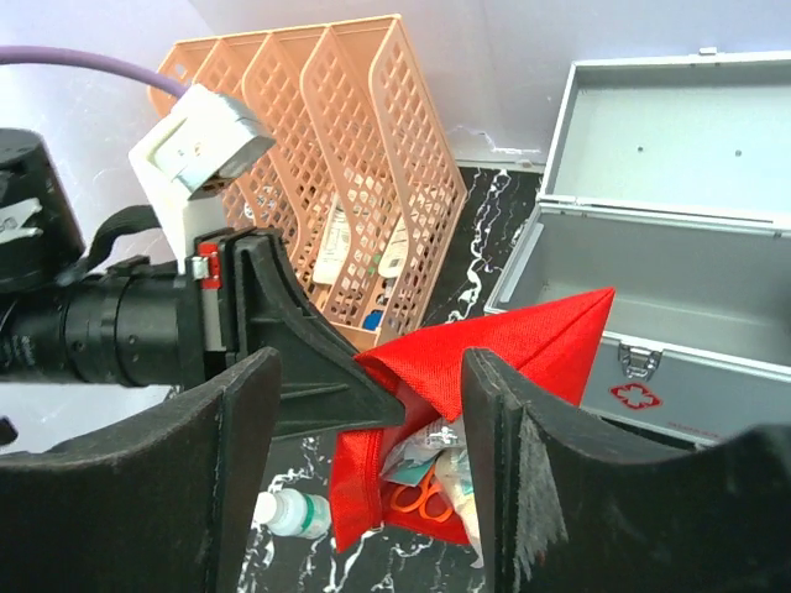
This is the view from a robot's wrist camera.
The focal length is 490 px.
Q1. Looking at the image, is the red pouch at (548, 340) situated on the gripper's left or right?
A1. right

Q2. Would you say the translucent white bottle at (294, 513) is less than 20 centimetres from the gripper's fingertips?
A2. no

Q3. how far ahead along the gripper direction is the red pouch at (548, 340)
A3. 5.7 centimetres

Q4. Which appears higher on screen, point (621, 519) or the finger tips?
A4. the finger tips

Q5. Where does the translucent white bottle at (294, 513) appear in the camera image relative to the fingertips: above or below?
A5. below

